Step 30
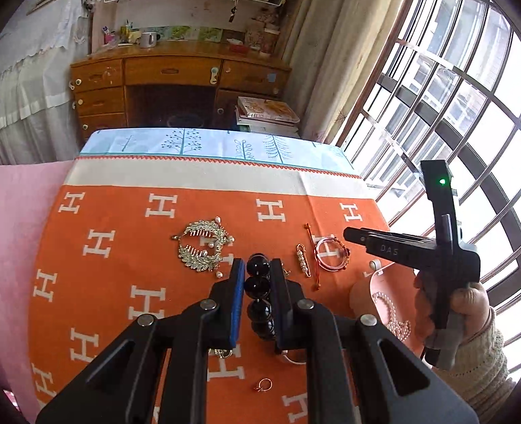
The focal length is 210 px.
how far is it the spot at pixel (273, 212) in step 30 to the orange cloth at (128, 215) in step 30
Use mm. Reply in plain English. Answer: Going straight from the spot at pixel (273, 212) in step 30 to the orange cloth at (128, 215) in step 30 covers 232 millimetres.
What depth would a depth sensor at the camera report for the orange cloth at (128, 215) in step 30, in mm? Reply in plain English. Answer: The camera sees the orange cloth at (128, 215) in step 30 at a depth of 264 millimetres.
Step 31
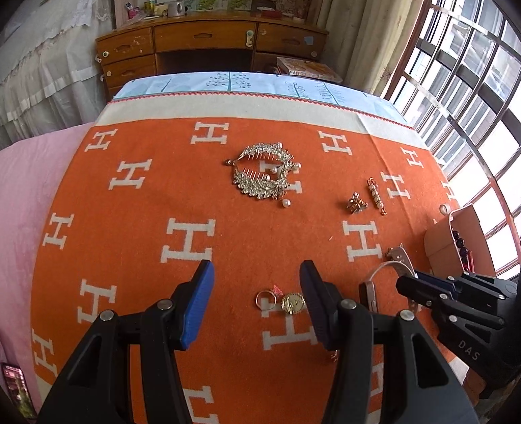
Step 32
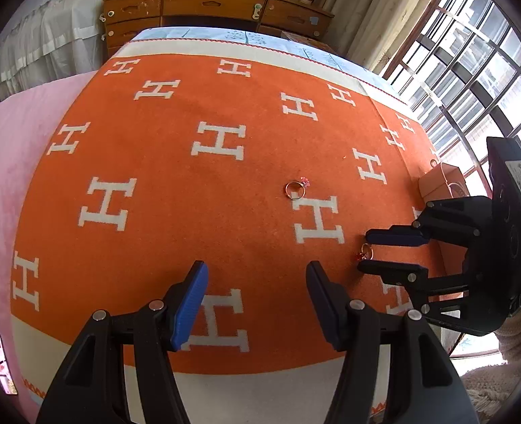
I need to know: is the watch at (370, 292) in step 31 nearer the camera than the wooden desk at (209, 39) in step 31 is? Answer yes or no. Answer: yes
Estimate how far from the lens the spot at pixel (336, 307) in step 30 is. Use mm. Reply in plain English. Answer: Relative to the camera, the spot at pixel (336, 307) in step 30 sits at a depth of 263 millimetres.
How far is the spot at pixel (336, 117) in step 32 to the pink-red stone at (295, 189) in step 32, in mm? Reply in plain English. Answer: The segment joining the spot at pixel (336, 117) in step 32 and the pink-red stone at (295, 189) in step 32 has a length of 147 millimetres.
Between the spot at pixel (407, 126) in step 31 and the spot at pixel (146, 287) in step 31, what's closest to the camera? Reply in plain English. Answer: Looking at the spot at pixel (407, 126) in step 31 and the spot at pixel (146, 287) in step 31, what sits nearer the lens is the spot at pixel (146, 287) in step 31.
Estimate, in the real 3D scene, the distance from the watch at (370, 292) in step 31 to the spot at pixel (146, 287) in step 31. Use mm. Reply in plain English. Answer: A string stretched from the watch at (370, 292) in step 31 to the spot at pixel (146, 287) in step 31 would measure 190 millimetres.
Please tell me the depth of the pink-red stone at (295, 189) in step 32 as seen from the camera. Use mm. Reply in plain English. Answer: From the lens, the pink-red stone at (295, 189) in step 32 is about 176 millimetres away.
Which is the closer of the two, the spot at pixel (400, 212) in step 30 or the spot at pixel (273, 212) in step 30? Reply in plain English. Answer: Between the spot at pixel (400, 212) in step 30 and the spot at pixel (273, 212) in step 30, the one more in the foreground is the spot at pixel (273, 212) in step 30.
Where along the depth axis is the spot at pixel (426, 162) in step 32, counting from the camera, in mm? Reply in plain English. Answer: The distance between the lens and the spot at pixel (426, 162) in step 32 is 283 millimetres.
